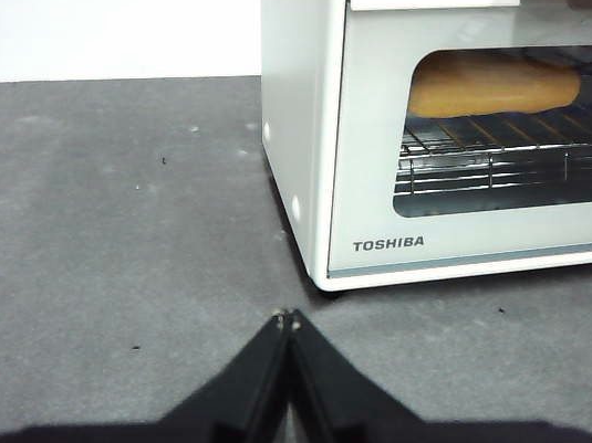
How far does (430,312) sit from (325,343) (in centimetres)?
21.9

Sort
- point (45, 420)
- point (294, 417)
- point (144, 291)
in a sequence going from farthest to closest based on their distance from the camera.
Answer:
point (144, 291), point (45, 420), point (294, 417)

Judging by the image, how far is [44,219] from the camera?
39.1 centimetres

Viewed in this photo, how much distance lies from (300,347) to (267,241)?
10.55 inches

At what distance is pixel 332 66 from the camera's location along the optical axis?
21.8 centimetres

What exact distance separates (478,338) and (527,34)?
6.50 inches

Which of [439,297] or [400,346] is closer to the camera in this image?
[400,346]

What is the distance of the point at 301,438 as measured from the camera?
10.4cm

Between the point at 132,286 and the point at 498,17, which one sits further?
the point at 132,286

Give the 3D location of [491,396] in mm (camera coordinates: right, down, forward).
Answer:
(100, 90, 259)

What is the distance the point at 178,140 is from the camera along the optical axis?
521 millimetres

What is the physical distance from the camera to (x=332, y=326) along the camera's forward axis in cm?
29.9

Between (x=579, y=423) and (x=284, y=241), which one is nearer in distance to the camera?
(x=579, y=423)

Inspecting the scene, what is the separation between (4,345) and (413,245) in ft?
0.774

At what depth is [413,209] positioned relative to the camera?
26.9 cm

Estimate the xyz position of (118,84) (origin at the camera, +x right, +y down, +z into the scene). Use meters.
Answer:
(-0.237, -0.184, 0.672)

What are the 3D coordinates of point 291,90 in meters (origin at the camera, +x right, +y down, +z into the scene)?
(-0.003, -0.077, 0.294)

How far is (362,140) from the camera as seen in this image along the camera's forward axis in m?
0.240

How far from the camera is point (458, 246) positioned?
0.289m

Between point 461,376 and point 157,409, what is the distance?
15.9 cm

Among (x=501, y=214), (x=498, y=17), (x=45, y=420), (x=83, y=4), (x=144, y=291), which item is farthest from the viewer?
(x=83, y=4)

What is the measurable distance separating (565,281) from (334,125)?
0.688 feet

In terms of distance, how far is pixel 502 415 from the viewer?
0.250 metres
